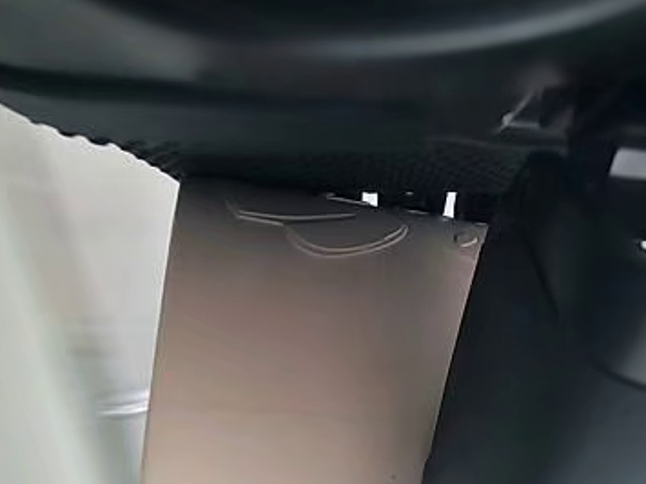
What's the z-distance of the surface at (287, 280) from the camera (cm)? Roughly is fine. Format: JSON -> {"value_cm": 10}
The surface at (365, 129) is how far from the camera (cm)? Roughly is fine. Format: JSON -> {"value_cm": 7}
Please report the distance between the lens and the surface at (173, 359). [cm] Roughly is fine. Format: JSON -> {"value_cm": 10}
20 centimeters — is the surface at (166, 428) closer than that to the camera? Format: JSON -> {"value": true}
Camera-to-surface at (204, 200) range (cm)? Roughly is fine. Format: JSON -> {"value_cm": 10}
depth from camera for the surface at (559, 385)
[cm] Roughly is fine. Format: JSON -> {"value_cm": 6}
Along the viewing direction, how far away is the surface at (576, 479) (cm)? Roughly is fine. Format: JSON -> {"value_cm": 6}
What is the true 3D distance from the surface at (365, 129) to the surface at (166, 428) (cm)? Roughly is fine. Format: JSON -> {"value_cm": 6}
